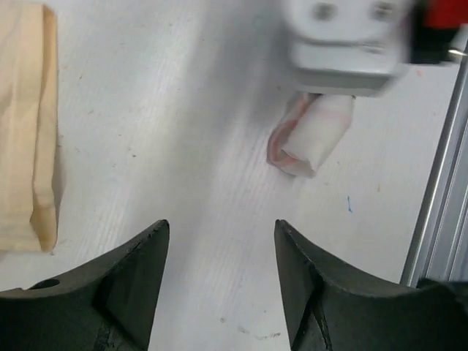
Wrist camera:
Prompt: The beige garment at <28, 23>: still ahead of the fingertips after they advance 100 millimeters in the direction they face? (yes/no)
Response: Yes

